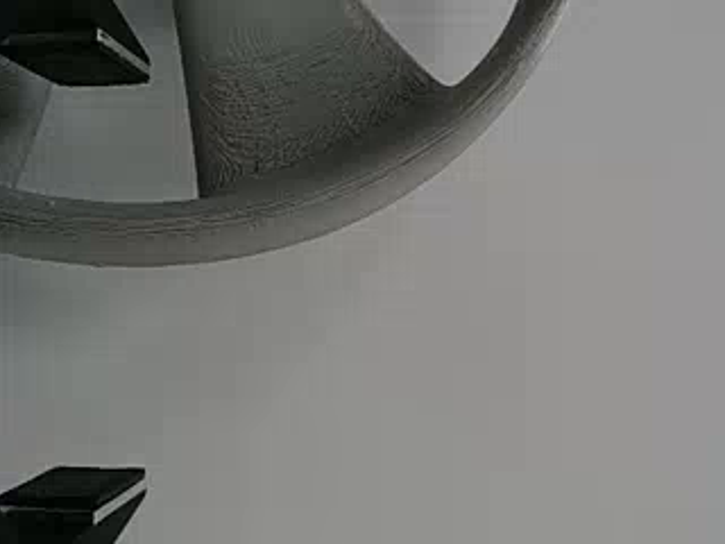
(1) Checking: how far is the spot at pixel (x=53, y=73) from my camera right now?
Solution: 132 mm.
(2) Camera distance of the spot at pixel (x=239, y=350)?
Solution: 229 mm.
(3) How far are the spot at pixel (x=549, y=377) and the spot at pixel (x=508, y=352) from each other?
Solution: 24 mm.
